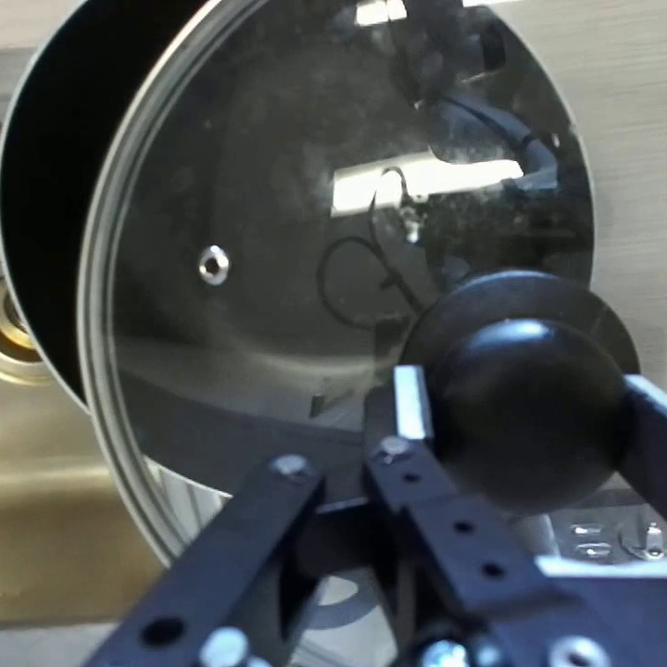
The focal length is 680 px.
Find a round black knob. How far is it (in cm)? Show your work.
Location: (524, 381)
Edges: (517, 319), (543, 511)
Size in pixels = sqrt((543 - 517)**2 + (511 - 319)**2) = 194 px
Real size ~ 4.3 cm
Depth = focal length * real size / size in pixels = 680 * 4.3 / 194 = 15.1 cm
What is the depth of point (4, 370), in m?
0.615
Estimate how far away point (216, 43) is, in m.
0.185
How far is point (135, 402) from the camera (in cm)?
20.8
